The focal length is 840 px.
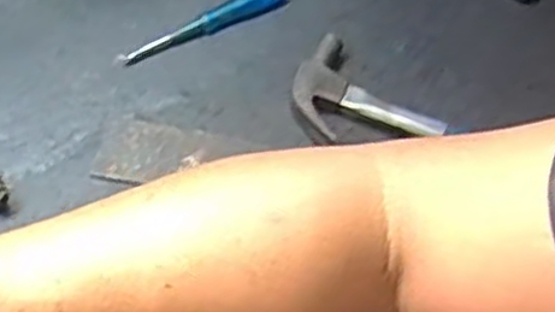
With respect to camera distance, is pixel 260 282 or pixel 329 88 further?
pixel 329 88

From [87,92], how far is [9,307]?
1.646 feet

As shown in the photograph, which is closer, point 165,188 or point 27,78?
point 165,188

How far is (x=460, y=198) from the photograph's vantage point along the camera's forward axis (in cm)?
38.8

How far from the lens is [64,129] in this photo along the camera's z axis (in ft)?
2.71

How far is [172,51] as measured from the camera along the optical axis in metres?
0.89

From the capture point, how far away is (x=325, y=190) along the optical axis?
395 mm

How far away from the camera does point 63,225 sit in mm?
408

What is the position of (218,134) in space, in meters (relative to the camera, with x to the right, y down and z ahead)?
(-0.058, -0.021, 0.828)

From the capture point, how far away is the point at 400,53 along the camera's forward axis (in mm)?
915

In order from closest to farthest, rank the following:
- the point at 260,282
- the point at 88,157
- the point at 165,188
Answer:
the point at 260,282
the point at 165,188
the point at 88,157

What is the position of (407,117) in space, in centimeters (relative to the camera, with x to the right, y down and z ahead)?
(12.6, -3.9, 84.9)

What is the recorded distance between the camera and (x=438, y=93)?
2.959ft

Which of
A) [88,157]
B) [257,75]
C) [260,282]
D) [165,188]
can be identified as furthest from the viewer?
[257,75]

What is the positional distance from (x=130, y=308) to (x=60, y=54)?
55.1 cm

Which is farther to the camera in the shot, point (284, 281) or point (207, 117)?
point (207, 117)

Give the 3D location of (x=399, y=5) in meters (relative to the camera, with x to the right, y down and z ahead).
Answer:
(0.136, -0.169, 0.959)

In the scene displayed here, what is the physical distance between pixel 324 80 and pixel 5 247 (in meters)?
0.51

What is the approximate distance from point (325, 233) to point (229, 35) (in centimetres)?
55.4

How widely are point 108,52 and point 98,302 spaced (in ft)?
1.77

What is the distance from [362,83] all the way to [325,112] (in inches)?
3.10

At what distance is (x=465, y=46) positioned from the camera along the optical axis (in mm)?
939

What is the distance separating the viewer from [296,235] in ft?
1.26
